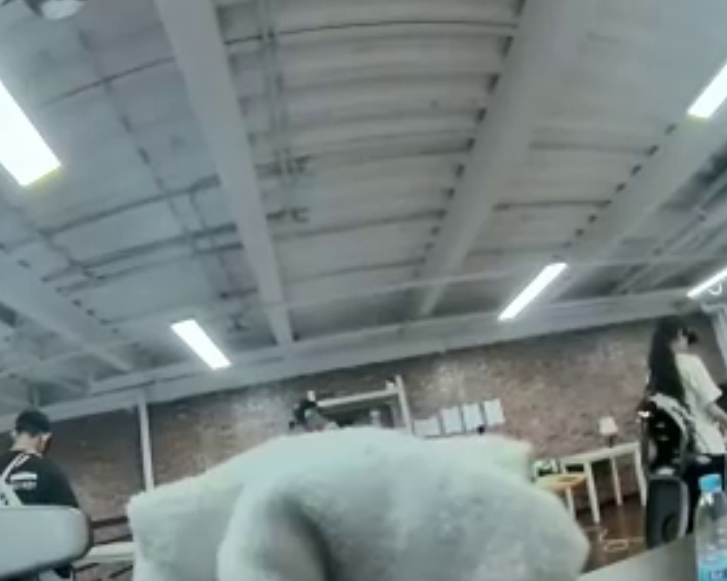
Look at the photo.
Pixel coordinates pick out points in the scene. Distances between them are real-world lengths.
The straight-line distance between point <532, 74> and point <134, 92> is 206 cm.
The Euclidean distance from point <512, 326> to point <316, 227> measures 330 cm.
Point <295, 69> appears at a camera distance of 207 cm.
